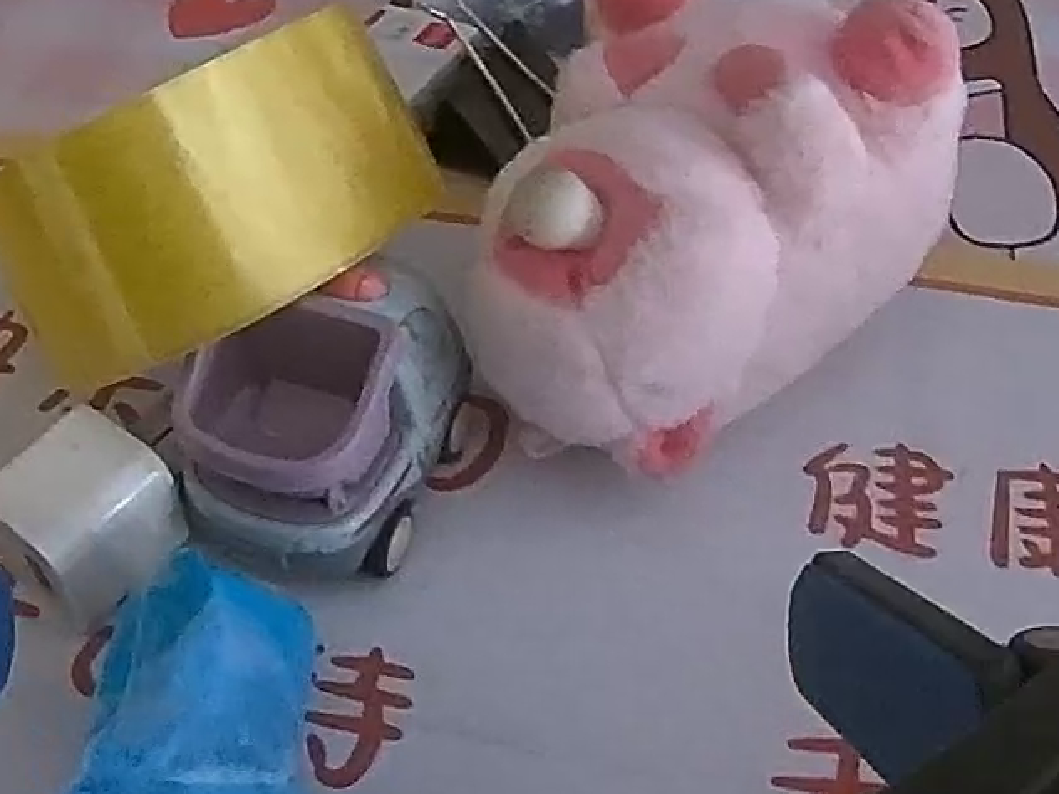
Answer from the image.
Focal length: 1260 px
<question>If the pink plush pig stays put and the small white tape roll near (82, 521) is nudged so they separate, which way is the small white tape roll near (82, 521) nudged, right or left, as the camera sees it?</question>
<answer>Left</answer>
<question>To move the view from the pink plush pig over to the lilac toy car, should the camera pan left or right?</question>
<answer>Left</answer>
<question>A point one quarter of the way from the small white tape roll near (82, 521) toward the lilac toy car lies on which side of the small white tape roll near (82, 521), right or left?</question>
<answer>Right</answer>
